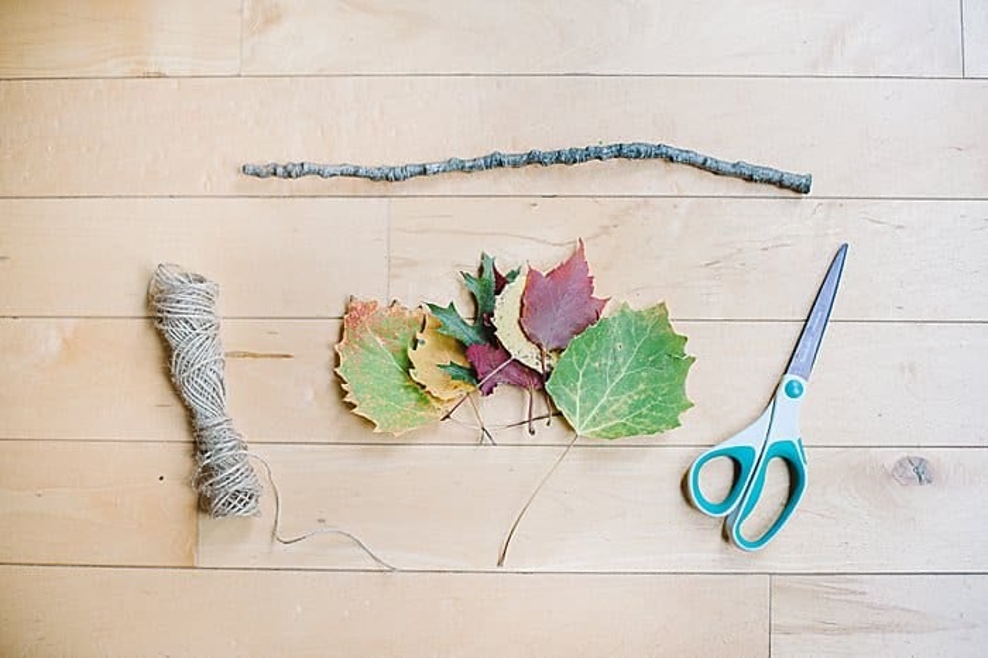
(1) I need to know which is larger in reality, the leaf pile @ (517, 352) or the ball of twine @ (205, 389).
Solution: The leaf pile
(2) How far is the wooden stick @ (538, 158) located from the leaf pile @ (517, 352)?
Solution: 5.4 inches
(3) I need the actual distance from the ball of twine @ (205, 389) to the scissors @ (771, 434), not the on-screen one.
Solution: 15.4 inches
(4) If I'm looking through this camera, how far away is the leaf pile @ (517, 352)?
Solution: 34.1 inches
(5) How long does the scissors @ (771, 434) measure from end to end?
Solution: 8.5 inches
(6) how long is the wooden stick @ (538, 158) actually, not in the image
Solution: 15.6 inches
